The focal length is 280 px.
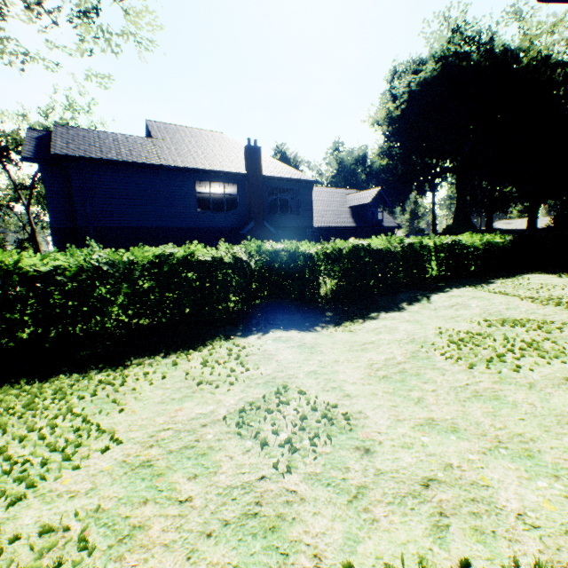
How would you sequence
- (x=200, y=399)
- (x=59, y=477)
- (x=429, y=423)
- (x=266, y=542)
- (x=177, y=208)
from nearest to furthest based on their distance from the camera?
1. (x=266, y=542)
2. (x=59, y=477)
3. (x=429, y=423)
4. (x=200, y=399)
5. (x=177, y=208)

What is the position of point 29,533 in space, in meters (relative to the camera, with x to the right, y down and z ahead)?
(-2.14, 2.10, 2.39)

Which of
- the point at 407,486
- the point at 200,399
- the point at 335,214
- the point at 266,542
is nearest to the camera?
the point at 266,542

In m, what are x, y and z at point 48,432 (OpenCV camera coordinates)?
(-3.14, 1.98, 3.79)

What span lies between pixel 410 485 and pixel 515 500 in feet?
2.84

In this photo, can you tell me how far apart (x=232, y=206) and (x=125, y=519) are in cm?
3182

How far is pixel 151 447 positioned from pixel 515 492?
3.78 meters

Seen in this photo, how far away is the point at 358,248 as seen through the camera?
11.4m

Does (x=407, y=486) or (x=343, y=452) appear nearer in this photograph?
(x=407, y=486)

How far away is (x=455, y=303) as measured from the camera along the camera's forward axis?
10391mm

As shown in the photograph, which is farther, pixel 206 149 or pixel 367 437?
pixel 206 149

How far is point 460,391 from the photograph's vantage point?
471 centimetres

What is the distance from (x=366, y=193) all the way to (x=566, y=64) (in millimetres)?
25657

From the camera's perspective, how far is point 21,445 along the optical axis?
3.54 m

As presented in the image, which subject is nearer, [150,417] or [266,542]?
[266,542]

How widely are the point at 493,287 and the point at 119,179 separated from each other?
763 inches

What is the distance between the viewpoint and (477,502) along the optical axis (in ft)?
8.21

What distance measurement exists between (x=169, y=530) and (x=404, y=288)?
1283 centimetres

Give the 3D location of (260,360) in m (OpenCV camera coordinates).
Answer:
(-0.48, 1.56, 5.77)

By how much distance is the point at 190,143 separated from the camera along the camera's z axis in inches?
771

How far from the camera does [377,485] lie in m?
2.71

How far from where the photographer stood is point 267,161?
21.7m

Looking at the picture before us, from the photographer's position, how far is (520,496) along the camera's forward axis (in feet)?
8.37
